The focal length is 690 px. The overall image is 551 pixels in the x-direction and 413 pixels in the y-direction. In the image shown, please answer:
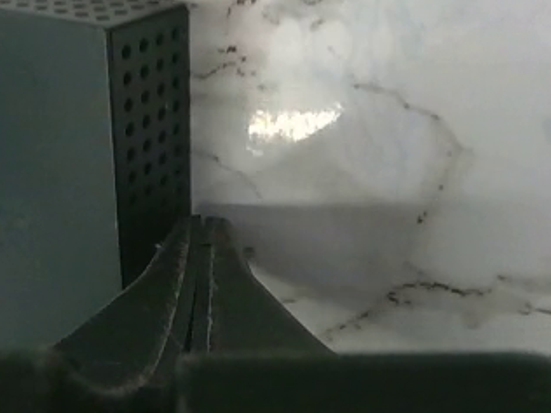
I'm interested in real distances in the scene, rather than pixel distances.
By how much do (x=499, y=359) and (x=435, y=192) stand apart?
0.301 feet

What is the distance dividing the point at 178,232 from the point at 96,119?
0.090ft

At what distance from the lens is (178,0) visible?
132mm

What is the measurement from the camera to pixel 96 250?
13.6 centimetres

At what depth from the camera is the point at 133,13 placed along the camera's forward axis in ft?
0.400

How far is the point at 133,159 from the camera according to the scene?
0.425ft

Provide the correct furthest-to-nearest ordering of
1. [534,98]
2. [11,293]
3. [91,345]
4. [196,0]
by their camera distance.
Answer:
1. [11,293]
2. [196,0]
3. [534,98]
4. [91,345]

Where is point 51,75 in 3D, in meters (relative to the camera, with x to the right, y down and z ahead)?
(-0.041, -0.024, 0.122)

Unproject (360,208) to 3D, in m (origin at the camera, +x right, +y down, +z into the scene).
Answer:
(0.016, 0.000, 0.134)

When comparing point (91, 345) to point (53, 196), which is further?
point (53, 196)

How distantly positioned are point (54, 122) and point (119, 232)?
0.024 meters

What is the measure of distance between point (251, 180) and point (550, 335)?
0.205 feet

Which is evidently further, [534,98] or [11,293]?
[11,293]

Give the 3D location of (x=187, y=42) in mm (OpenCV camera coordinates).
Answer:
(-18, -33, 134)

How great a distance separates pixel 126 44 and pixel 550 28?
7.0 centimetres

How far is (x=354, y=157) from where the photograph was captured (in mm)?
130

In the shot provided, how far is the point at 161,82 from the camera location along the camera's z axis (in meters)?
0.130

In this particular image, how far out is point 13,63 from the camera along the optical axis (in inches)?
4.95

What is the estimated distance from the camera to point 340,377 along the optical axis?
0.034 metres

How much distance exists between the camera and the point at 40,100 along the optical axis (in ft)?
0.414

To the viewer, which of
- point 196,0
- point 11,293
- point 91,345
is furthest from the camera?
point 11,293
